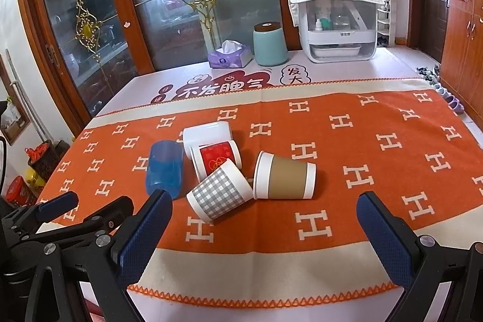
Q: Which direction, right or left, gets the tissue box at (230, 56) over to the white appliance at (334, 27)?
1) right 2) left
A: 1) right
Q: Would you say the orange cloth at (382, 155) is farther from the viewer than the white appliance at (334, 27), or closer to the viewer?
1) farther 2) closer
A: 2) closer
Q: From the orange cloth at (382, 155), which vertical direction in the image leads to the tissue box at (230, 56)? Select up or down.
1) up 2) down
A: 1) up
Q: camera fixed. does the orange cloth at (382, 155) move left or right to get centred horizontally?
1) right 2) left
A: 2) left
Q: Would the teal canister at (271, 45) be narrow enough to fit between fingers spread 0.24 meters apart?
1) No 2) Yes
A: 2) Yes
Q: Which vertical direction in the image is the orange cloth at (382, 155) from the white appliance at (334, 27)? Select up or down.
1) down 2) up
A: 1) down
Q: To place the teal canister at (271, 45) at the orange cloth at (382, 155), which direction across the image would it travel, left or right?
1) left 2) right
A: 2) right
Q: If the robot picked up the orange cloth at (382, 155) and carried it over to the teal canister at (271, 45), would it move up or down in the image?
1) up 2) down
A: 1) up
